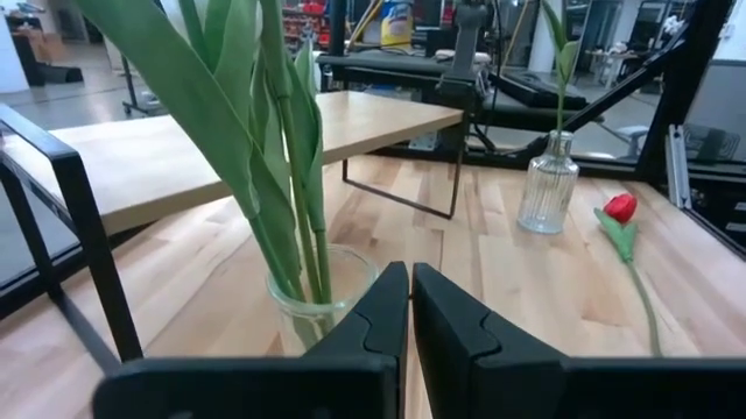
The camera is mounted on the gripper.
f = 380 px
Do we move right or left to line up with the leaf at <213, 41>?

The side of the gripper that the leaf at <213, 41> is on is the left.

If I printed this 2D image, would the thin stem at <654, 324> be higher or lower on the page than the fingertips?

In the 2D image, the thin stem at <654, 324> appears lower than the fingertips.

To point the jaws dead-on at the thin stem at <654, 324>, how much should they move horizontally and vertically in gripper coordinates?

To line the gripper up with the thin stem at <654, 324> in its own frame, it should move 24.9 centimeters to the right and 16.1 centimeters down.

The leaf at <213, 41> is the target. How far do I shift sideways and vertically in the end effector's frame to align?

To center the leaf at <213, 41> on the tool axis, the gripper moves 6.4 centimeters to the left and 6.7 centimeters up.

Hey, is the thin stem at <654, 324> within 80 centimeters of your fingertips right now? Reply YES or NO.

YES.

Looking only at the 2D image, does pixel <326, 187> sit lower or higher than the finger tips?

In the 2D image, pixel <326, 187> appears higher than the finger tips.

